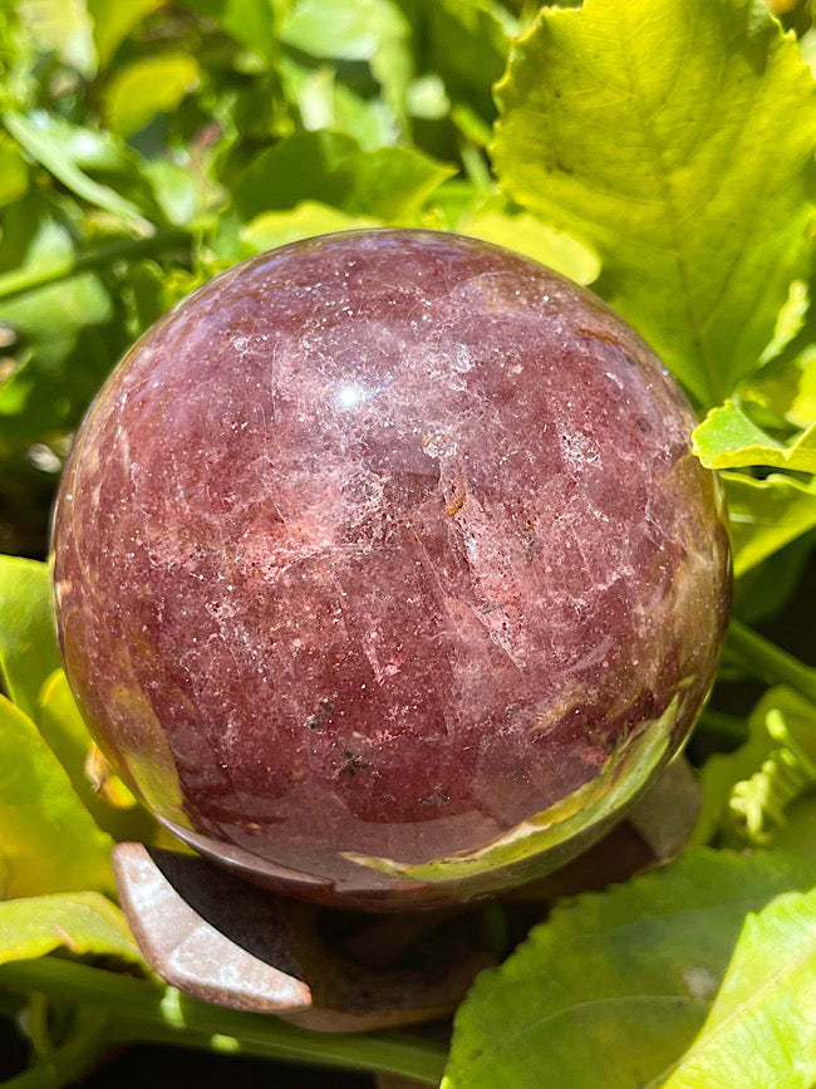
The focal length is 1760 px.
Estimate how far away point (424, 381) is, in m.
0.207
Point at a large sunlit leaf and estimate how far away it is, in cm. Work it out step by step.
Location: (88, 764)
Opposite edges: (43, 686), (136, 839)
Size in pixels = sqrt((136 - 43)^2 + (839 - 686)^2) = 179 px
Actual size ≈ 2.6 cm
Depth = focal length * actual size / size in pixels = 1760 * 2.6 / 179 = 25.6 cm
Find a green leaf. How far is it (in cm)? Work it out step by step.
Location: (339, 178)
Opposite edges: (241, 178), (450, 176)
Size in pixels = sqrt((450 - 241)^2 + (178 - 176)^2) = 209 px
Actual size ≈ 3.4 cm
Depth = focal length * actual size / size in pixels = 1760 * 3.4 / 209 = 28.6 cm
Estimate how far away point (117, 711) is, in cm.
21.5
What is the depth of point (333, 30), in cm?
33.5
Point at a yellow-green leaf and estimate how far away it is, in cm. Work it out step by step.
Location: (148, 89)
Opposite edges: (106, 118), (195, 59)
Size in pixels = sqrt((195 - 106)^2 + (118 - 59)^2) = 107 px
Actual size ≈ 2.1 cm
Depth = focal length * actual size / size in pixels = 1760 * 2.1 / 107 = 34.5 cm
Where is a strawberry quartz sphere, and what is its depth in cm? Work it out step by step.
Location: (389, 568)
Opposite edges: (359, 236), (419, 904)
Size in pixels = sqrt((419 - 359)^2 + (904 - 236)^2) = 671 px
Actual size ≈ 7.9 cm
Depth = focal length * actual size / size in pixels = 1760 * 7.9 / 671 = 20.7 cm
